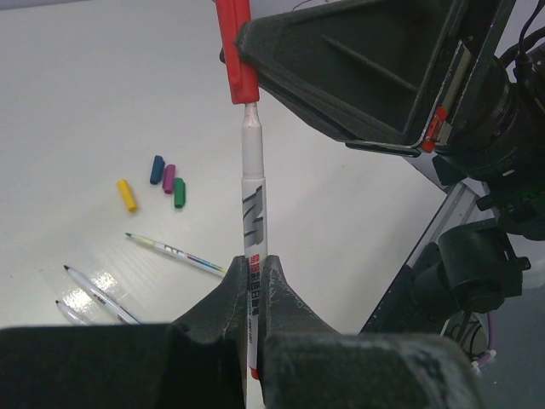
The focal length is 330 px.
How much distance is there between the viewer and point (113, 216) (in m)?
0.380

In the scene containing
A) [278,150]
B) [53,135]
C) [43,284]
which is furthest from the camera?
[278,150]

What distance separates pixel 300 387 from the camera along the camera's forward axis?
2.9 centimetres

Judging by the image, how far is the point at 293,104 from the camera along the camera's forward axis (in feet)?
0.471

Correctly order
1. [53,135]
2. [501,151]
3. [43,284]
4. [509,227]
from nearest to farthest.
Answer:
[501,151]
[509,227]
[43,284]
[53,135]

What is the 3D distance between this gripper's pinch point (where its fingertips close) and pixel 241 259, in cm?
1.3

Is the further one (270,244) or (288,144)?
(288,144)

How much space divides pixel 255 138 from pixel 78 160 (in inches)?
14.69

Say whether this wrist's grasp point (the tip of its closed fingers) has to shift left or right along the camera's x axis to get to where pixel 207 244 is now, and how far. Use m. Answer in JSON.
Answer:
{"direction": "left", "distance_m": 0.075}

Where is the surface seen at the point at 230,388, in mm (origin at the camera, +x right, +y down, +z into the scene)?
(-9, 34, 63)

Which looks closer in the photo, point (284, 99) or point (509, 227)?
point (284, 99)

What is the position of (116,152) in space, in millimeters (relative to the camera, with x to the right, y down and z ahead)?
(-209, -71, 429)

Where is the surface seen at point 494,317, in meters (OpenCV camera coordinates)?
(0.315, 0.159, 0.474)

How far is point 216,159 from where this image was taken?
47.7cm

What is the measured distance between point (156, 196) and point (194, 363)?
1.297 feet

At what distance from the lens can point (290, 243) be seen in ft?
1.436

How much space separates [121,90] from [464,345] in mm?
598

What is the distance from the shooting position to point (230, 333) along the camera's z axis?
68 mm

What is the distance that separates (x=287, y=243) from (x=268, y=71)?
330 millimetres

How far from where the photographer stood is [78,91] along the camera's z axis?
1.534 feet

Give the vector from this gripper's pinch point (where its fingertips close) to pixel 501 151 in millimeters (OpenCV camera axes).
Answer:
(146, -59, 52)

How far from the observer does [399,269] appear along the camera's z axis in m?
0.474

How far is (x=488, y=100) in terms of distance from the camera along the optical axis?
0.170 m

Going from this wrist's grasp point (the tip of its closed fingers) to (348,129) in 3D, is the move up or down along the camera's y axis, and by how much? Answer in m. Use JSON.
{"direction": "up", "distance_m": 0.059}

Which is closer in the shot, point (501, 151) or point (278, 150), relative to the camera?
point (501, 151)

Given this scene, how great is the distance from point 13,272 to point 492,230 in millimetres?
485

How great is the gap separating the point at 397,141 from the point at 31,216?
379mm
